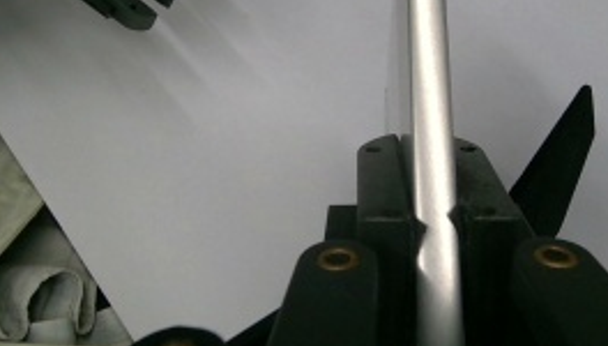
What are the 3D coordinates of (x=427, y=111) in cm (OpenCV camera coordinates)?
(2.1, -1.0, 8.2)

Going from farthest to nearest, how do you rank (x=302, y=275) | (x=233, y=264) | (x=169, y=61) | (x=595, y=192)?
(x=169, y=61) > (x=233, y=264) > (x=595, y=192) > (x=302, y=275)

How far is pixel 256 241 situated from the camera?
28.9 cm

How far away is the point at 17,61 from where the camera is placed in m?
0.360

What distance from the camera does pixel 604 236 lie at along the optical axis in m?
0.241

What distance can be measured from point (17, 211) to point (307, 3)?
248 mm

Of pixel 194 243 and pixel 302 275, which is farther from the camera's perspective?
pixel 194 243

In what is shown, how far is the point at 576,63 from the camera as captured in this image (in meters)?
0.264

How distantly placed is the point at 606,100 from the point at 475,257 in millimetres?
235

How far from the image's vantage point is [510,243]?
0.243 ft

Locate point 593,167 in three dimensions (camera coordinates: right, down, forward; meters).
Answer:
(0.155, -0.002, 0.249)

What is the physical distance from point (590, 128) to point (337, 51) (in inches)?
6.01

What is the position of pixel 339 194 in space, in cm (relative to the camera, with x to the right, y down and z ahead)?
(2.1, 1.2, 28.3)

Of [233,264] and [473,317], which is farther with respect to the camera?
[233,264]

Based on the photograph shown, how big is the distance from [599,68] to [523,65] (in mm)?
42

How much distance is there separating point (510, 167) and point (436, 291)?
210mm

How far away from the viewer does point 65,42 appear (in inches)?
13.97

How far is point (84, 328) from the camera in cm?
36.8

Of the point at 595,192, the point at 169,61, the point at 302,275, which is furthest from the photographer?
the point at 169,61

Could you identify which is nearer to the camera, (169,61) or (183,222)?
(183,222)

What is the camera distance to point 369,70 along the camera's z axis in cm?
29.6

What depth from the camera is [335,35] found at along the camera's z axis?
30.7cm

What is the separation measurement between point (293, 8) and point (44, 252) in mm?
244
